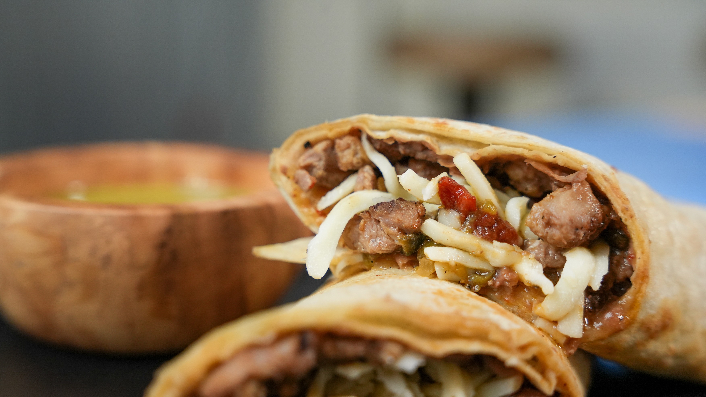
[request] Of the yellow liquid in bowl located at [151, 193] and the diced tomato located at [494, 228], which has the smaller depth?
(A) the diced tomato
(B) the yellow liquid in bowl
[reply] A
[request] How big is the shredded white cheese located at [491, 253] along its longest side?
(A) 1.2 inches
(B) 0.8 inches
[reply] A
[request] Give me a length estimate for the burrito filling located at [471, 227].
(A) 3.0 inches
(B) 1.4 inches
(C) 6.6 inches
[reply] A
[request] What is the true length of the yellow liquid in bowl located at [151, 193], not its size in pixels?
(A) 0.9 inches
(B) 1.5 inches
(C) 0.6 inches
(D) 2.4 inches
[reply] D
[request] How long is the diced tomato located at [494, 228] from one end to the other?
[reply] 0.4 inches
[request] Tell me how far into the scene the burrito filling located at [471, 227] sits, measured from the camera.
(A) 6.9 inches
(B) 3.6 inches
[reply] A
